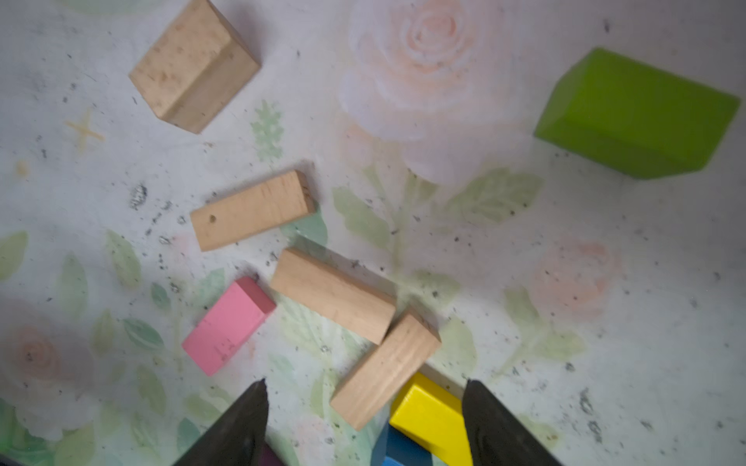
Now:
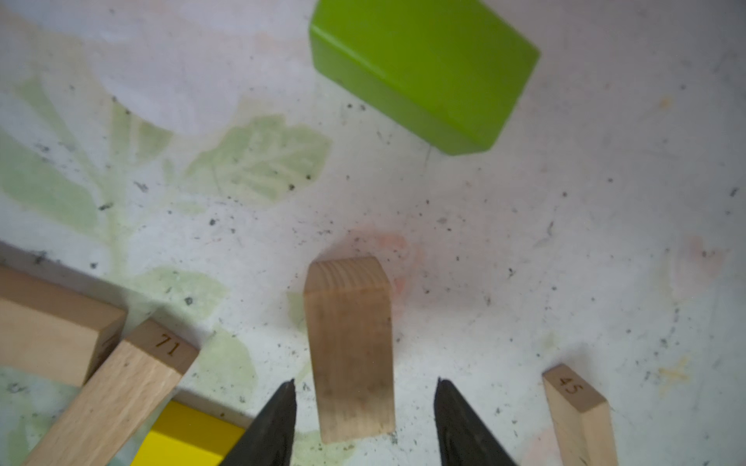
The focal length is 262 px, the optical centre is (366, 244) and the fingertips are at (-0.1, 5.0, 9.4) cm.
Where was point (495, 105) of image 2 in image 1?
[704, 138]
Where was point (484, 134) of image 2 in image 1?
[695, 159]
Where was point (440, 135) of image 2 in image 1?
[644, 165]
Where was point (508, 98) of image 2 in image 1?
[716, 132]
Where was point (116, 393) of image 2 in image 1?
[398, 352]
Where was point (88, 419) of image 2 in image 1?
[378, 369]
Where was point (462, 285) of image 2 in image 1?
[663, 287]
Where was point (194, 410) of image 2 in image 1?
[429, 380]
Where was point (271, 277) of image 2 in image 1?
[493, 278]
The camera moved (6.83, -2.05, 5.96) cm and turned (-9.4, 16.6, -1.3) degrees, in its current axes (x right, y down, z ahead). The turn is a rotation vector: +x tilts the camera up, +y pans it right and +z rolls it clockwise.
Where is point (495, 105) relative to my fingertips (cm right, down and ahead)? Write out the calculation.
In image 1: (704, 138)
Lens distortion: small
With the camera's turn undone = (704, 138) rotated by (9.4, -16.6, 1.3) degrees = (570, 126)
Parallax in x = 570 - 495 = 75 px
Pixels from centre = 570 - 366 = 204 px
Depth = (focal length * move right - pixels from centre * move ahead) / parallax = (262 * 6.83 - 204 * 5.96) / 75 = (1789.46 - 1215.84) / 75 = 573.62 / 75 = 7.6 cm
Right of the camera: about 3.8 cm
Down from the camera: about -3.8 cm
Offset = (right, down, depth) - fingertips = (3.8, -3.8, 7.6) - (-0.1, 5.0, 9.4) = (3.9, -8.8, -1.8) cm
Would the fingertips close on that exact spot? no
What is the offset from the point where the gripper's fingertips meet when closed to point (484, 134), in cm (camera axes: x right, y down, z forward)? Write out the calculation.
In image 1: (695, 159)
Lens distortion: small
With the camera's turn undone = (695, 159) rotated by (9.4, -16.6, 1.3) degrees = (562, 142)
Parallax in x = 562 - 484 = 78 px
Pixels from centre = 562 - 366 = 196 px
Depth = (focal length * move right - pixels from centre * move ahead) / parallax = (262 * 6.83 - 196 * 5.96) / 78 = (1789.46 - 1168.16) / 78 = 621.3 / 78 = 8.0 cm
Right of the camera: about 3.6 cm
Down from the camera: about -3.1 cm
Offset = (right, down, depth) - fingertips = (3.6, -3.1, 8.0) - (-0.1, 5.0, 9.4) = (3.7, -8.1, -1.4) cm
Would the fingertips close on that exact spot? no
